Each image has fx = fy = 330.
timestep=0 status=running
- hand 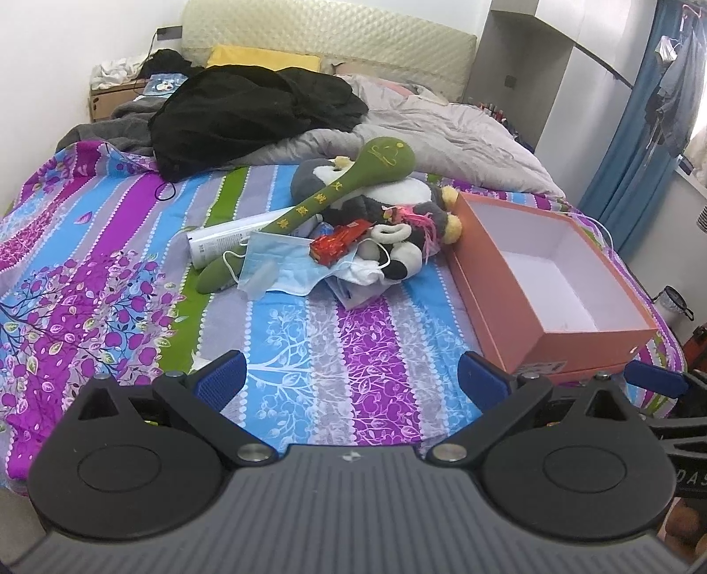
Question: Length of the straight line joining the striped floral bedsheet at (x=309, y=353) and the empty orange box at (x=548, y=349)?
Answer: 30.0 cm

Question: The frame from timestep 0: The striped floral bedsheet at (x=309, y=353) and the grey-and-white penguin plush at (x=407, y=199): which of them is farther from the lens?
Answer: the grey-and-white penguin plush

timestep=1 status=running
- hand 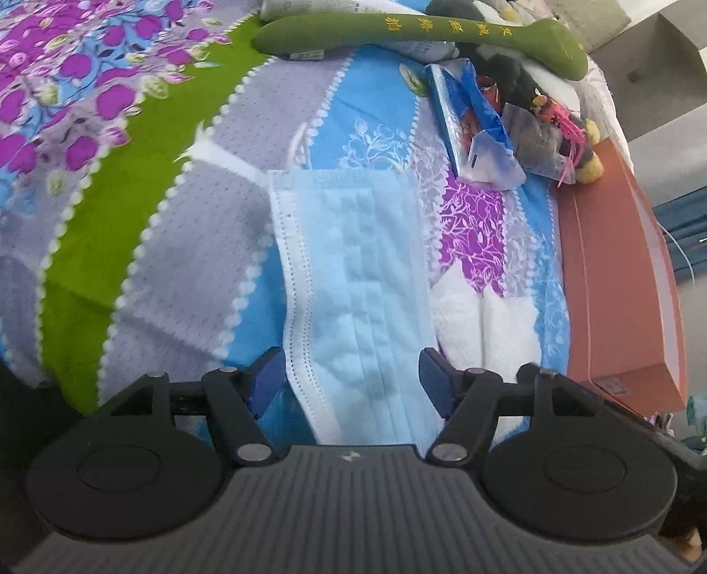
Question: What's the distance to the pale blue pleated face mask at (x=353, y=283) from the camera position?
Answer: 17.6 cm

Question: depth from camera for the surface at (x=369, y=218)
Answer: 18.2 cm

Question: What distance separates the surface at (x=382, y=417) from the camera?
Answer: 16.7 cm

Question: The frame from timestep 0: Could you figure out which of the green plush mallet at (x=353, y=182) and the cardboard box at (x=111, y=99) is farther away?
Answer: the cardboard box

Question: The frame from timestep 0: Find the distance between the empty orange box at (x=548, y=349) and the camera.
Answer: 35.1 cm

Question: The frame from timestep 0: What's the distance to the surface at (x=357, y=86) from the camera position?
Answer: 107.8 cm

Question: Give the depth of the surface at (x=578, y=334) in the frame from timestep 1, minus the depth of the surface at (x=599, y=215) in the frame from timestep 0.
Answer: -174.6 cm

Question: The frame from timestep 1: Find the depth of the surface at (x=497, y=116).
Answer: 26.0 cm

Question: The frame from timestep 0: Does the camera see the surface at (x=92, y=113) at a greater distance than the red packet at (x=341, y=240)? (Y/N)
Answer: Y

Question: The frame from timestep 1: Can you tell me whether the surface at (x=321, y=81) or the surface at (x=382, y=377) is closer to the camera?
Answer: the surface at (x=382, y=377)

